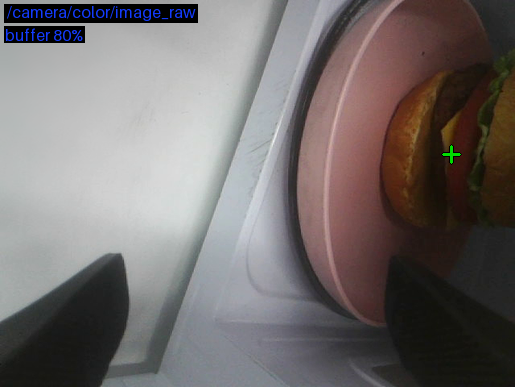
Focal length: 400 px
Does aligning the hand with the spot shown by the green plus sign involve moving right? yes
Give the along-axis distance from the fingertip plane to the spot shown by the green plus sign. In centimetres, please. 12.1 cm
